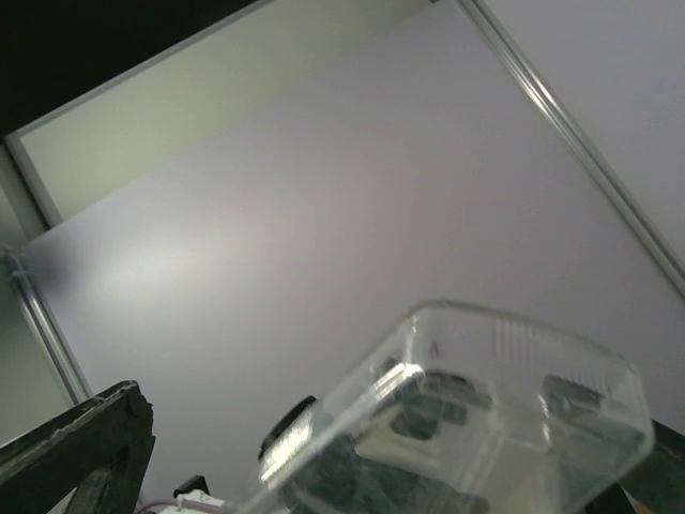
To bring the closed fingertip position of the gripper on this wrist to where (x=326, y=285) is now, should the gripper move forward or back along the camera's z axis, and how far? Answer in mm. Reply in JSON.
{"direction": "forward", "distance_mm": 658}

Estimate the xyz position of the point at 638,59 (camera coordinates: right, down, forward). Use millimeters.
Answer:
(425, -288, 599)

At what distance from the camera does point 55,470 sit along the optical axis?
0.06 m

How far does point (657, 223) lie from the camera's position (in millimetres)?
730

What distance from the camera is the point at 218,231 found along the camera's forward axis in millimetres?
775

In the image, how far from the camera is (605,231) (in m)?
0.77

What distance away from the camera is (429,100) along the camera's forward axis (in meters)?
0.81

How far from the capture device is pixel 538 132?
2.628 ft

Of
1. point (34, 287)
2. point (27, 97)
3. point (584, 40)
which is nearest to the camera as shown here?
point (584, 40)

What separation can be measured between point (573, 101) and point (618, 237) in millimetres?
262

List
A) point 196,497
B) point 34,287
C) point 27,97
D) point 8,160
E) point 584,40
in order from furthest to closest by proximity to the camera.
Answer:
point 27,97 > point 8,160 > point 34,287 > point 584,40 > point 196,497

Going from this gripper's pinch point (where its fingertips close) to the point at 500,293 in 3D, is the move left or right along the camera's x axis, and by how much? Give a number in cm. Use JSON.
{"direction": "right", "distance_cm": 27.9}

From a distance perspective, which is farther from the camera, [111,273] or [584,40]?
[111,273]

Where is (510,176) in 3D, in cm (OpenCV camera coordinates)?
(31.2, -15.5, 78.5)

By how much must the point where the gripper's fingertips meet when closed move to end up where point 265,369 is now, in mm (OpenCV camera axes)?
(-137, 161, 636)

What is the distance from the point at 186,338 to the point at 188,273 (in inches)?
4.62

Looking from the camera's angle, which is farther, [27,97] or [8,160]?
[27,97]

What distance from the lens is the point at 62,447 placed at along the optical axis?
6.7 centimetres

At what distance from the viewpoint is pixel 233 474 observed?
70.3cm

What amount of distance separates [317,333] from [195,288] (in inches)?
9.30

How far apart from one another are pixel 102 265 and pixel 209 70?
467mm

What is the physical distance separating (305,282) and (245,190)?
0.687ft

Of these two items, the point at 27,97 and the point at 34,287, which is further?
the point at 27,97

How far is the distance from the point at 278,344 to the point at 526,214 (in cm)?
50.9

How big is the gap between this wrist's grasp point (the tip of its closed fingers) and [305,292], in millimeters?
660

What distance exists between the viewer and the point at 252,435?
714mm

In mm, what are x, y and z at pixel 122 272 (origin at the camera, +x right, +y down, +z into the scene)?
(-409, 26, 768)
